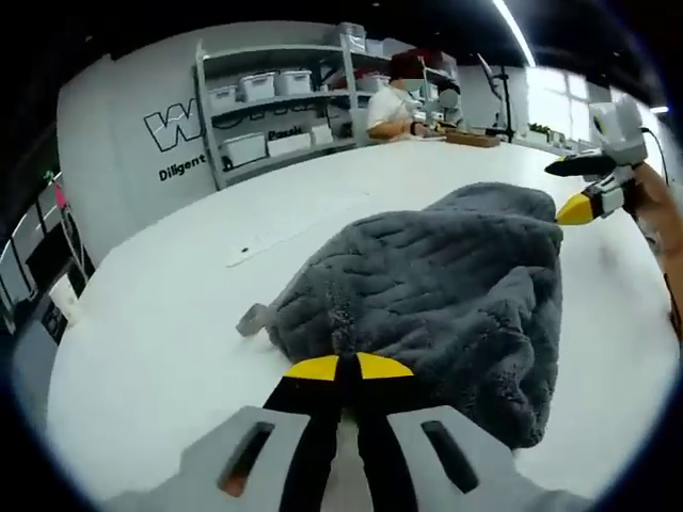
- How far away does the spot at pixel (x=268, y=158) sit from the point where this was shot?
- around 1.866 metres
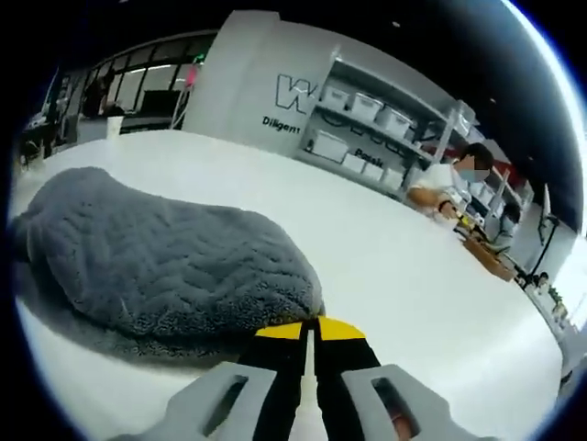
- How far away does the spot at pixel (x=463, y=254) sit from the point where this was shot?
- around 0.548 metres
